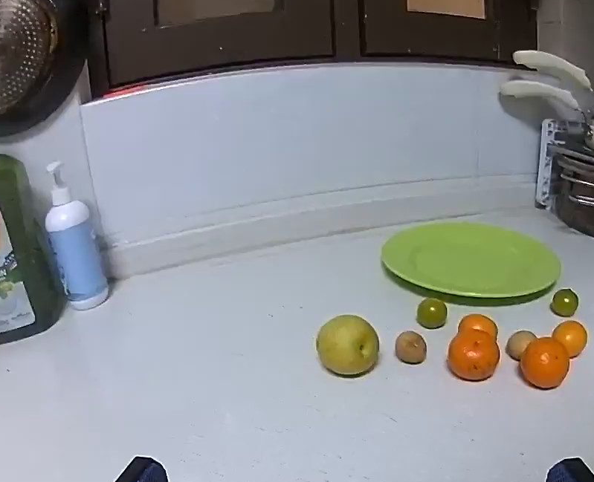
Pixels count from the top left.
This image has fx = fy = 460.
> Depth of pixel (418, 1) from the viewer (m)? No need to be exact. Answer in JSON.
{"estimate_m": 0.69}
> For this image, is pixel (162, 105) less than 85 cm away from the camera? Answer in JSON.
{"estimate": true}
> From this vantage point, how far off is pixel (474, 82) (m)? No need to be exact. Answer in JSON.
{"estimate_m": 0.67}
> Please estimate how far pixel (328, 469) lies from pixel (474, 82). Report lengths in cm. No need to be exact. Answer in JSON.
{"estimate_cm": 63}
